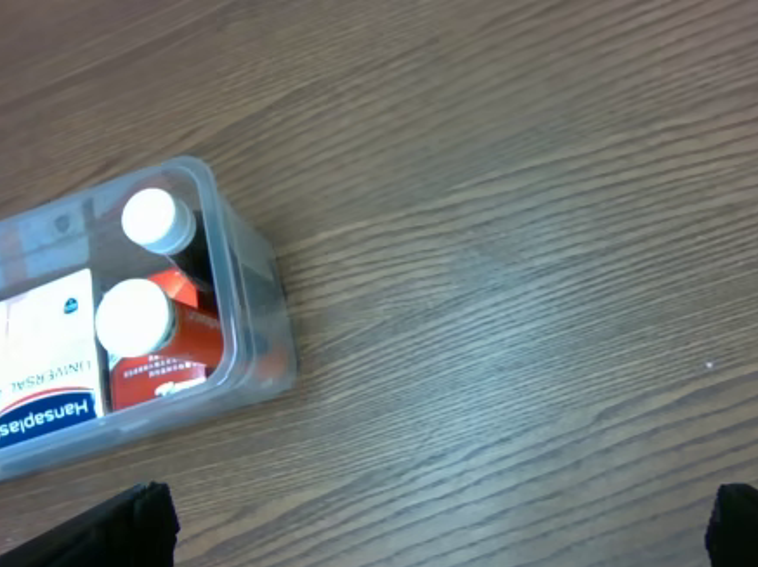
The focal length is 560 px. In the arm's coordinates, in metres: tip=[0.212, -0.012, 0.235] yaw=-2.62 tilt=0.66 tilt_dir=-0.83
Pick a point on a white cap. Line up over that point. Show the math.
White cap: at (158, 222)
Spot straight below the gripper: (505, 458)
Offset right in the image ~ -0.164 m
Offset up in the image ~ 0.115 m
Image right, in the arm's axes = (cos(yaw), sin(yaw)) = (cos(-2.62), sin(-2.62)) = (-0.867, -0.498)
Image up, in the arm's axes = (-sin(yaw), cos(yaw)) = (0.498, -0.867)
Move = offset right * image right + offset up * image up = -0.164 * (-0.867, -0.498) + 0.115 * (0.498, -0.867) = (0.199, -0.018) m
New position = tip + move = (0.212, -0.012) + (0.199, -0.018) = (0.411, -0.030) m
Length of the move = sqrt(0.199**2 + (-0.018)**2) = 0.200 m
Lined up already (within 0.02 m)? 0.200 >= 0.02, so no
